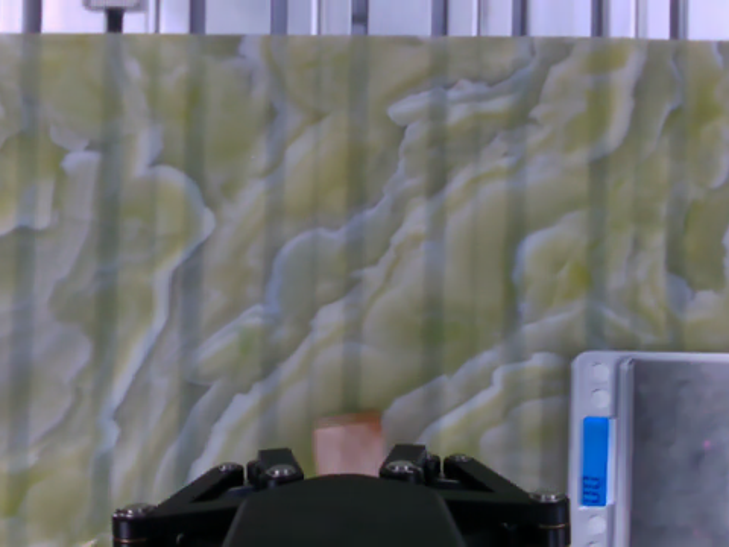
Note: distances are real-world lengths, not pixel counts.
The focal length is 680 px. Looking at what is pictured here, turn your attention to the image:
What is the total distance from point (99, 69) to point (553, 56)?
224mm

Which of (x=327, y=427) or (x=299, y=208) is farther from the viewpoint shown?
(x=299, y=208)

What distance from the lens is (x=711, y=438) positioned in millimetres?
331

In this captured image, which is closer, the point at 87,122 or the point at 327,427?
the point at 327,427

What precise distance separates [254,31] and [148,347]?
16.4cm

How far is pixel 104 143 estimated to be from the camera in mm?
334

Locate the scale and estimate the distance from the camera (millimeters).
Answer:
(713, 447), 331 millimeters

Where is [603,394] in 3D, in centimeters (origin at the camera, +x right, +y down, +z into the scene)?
(11.5, 5.8, 33.3)

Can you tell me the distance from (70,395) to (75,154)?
0.118 metres

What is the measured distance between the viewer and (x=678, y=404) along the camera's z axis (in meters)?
0.331

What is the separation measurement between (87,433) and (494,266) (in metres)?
0.216

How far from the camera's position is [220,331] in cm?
33.5

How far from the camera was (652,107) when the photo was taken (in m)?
0.348

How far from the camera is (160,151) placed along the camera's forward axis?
0.335m

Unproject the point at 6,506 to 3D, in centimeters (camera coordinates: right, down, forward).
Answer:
(-17.3, 11.3, 32.7)

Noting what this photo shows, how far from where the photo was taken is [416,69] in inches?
13.49

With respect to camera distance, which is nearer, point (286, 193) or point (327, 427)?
point (327, 427)

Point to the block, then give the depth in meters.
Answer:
(348,438), 0.307 meters

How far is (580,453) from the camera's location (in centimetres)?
33.3
